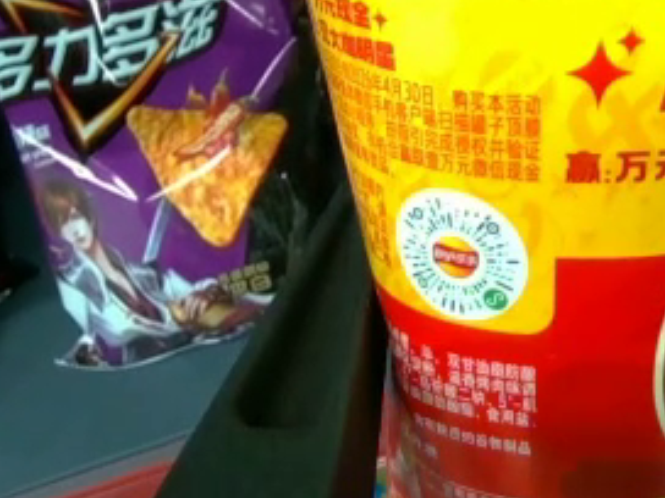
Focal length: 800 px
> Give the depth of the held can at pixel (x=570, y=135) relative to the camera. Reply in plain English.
The held can at pixel (x=570, y=135) appears at a camera distance of 66 mm.
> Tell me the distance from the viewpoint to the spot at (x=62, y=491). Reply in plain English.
Seen from the camera, the spot at (x=62, y=491) lies at a depth of 451 mm.
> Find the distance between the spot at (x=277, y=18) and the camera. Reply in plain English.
From the viewpoint of this photo, the spot at (x=277, y=18) is 396 mm away.
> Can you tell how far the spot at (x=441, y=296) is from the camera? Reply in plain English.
In camera coordinates, the spot at (x=441, y=296) has a depth of 82 mm.
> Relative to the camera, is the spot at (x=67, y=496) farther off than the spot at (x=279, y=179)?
yep
